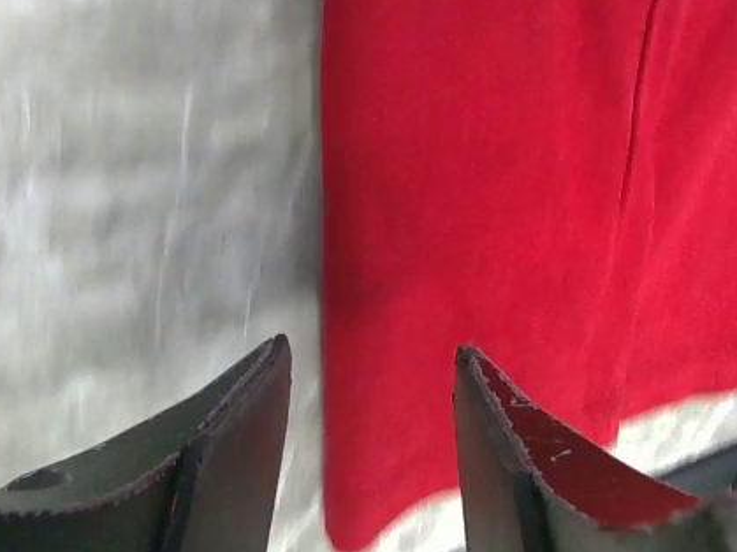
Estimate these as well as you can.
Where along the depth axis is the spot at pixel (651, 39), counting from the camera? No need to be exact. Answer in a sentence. The spot at pixel (651, 39) sits 20 cm from the camera.
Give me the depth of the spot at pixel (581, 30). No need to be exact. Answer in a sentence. The estimated depth of the spot at pixel (581, 30) from the camera is 19 cm.
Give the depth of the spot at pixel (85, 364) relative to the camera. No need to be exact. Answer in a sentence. The z-distance from the camera to the spot at pixel (85, 364) is 17 cm.
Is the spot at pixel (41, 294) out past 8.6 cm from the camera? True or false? true
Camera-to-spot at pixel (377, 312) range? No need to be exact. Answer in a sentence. From the lens, the spot at pixel (377, 312) is about 20 cm away.
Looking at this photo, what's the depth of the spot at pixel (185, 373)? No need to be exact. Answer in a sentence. Seen from the camera, the spot at pixel (185, 373) lies at a depth of 18 cm.
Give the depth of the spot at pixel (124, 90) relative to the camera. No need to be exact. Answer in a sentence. The photo places the spot at pixel (124, 90) at a depth of 15 cm.
